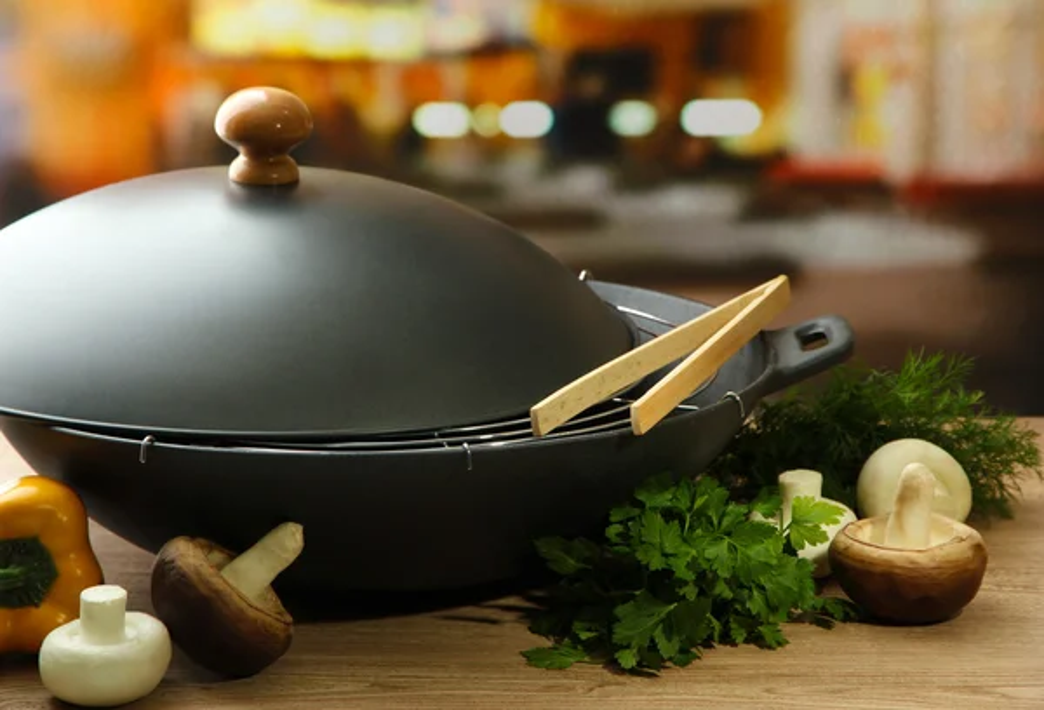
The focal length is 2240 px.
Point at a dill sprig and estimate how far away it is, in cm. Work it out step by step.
Pixel: (883, 421)
Edges: (712, 463), (1032, 432)
Span in the image = √((1032 - 712)² + (463 - 432)²) = 321 px
Real span ≈ 15.4 cm
Depth = focal length × real span / span in the image = 2240 × 15.4 / 321 = 107.5 cm
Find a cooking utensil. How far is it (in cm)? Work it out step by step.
Pixel: (641, 364)
Edges: (533, 425), (787, 282)
Span in the image = √((787 - 533)² + (425 - 282)²) = 291 px
Real span ≈ 11.8 cm
Depth = focal length × real span / span in the image = 2240 × 11.8 / 291 = 90.8 cm
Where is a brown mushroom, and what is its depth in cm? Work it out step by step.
Pixel: (910, 557)
Edges: (830, 559), (987, 557)
Span in the image = √((987 - 830)² + (559 - 557)²) = 157 px
Real span ≈ 6.3 cm
Depth = focal length × real span / span in the image = 2240 × 6.3 / 157 = 89.9 cm
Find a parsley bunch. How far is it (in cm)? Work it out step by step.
Pixel: (681, 580)
Edges: (535, 615), (827, 538)
Span in the image = √((827 - 535)² + (615 - 538)²) = 302 px
Real span ≈ 12.1 cm
Depth = focal length × real span / span in the image = 2240 × 12.1 / 302 = 89.7 cm
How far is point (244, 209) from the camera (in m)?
0.930
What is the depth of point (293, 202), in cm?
93.8
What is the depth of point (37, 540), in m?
0.876
